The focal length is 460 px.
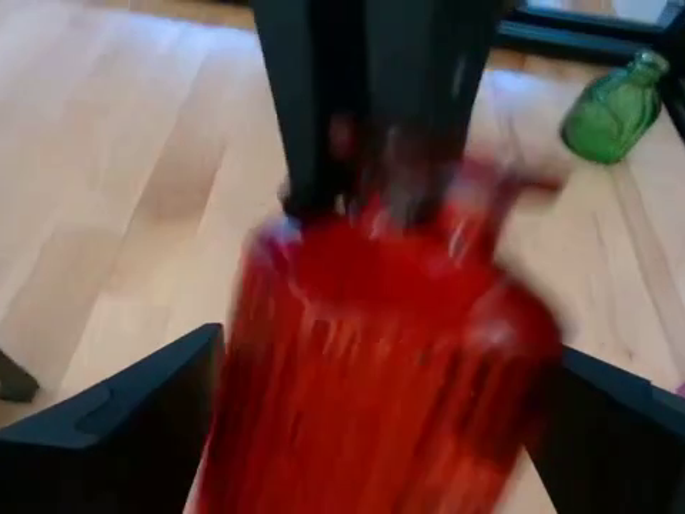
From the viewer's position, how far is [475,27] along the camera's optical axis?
0.073 meters

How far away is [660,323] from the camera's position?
33.3 cm

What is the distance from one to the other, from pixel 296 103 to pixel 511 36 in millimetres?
514

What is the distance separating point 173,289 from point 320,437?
0.788ft

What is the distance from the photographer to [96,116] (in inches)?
14.32

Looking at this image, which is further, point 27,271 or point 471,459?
point 27,271

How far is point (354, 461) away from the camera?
7.3 centimetres

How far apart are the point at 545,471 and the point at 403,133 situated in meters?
0.068

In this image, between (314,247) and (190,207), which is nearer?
(314,247)

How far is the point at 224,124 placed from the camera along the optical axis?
380 millimetres

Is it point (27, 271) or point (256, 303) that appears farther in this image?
point (27, 271)

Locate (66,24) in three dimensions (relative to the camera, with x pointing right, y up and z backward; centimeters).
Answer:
(-26.4, 22.1, -42.4)

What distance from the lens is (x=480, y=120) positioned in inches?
17.12

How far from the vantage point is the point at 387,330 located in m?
0.066

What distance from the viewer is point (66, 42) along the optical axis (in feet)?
1.343

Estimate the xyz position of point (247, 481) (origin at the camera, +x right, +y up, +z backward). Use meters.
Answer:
(-0.017, -0.040, -0.080)
